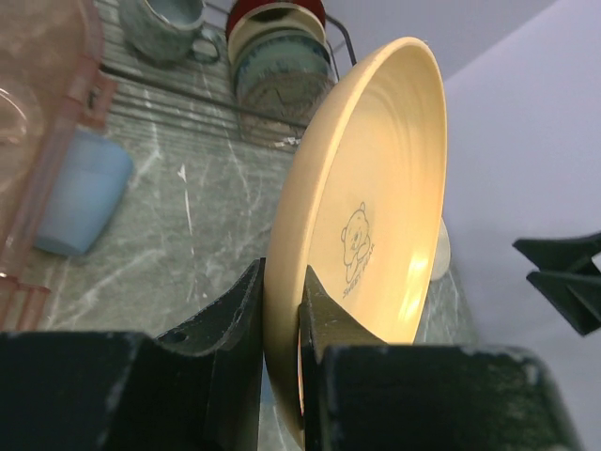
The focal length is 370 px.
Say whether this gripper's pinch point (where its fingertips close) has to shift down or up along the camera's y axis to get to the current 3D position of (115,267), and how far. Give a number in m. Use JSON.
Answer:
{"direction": "down", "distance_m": 0.024}

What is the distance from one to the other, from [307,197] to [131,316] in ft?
1.126

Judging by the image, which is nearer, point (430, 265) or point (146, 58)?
point (430, 265)

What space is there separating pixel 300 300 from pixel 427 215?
17.7cm

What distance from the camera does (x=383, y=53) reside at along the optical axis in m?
0.135

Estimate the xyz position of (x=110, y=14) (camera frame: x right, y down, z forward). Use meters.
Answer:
(-0.254, -0.287, 0.489)

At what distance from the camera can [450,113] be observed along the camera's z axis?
2.874ft

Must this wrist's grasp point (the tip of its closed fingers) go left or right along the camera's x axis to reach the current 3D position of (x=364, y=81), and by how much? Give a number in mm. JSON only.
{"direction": "right", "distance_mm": 28}

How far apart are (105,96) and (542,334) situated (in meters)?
0.827

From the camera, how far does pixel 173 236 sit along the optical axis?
440 mm

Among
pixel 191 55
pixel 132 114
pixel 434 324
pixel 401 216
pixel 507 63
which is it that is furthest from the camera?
pixel 507 63

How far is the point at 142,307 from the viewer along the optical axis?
0.391 m

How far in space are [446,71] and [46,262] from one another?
34.18 inches

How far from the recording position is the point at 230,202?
1.666 feet

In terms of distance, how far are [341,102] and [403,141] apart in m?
0.125

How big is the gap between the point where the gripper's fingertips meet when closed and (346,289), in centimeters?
6.9

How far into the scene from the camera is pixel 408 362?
0.032m

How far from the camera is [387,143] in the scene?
0.222 meters

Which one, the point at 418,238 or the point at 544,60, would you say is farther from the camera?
the point at 544,60

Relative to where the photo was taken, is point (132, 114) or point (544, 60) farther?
point (544, 60)

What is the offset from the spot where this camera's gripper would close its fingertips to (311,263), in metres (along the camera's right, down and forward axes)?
(0.011, -0.001, 0.018)

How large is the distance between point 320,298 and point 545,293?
387 millimetres

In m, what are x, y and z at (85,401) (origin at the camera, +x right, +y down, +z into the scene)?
(-0.018, 0.015, 0.031)

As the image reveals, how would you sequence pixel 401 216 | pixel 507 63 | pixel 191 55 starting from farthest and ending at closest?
pixel 507 63
pixel 191 55
pixel 401 216

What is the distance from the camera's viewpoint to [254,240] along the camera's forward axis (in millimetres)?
508

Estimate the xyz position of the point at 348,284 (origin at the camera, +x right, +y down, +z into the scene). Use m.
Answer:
(0.029, 0.032, 0.211)

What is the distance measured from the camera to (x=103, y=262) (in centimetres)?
38.3
